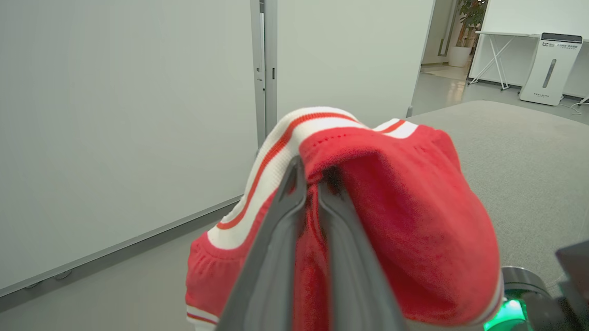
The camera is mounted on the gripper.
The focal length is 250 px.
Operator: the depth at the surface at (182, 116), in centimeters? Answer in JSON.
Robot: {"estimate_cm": 67}
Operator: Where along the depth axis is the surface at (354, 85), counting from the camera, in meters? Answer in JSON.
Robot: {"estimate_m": 1.04}
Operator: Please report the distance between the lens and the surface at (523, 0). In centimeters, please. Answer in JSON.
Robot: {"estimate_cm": 277}
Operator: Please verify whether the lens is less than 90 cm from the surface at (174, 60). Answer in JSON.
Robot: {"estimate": true}
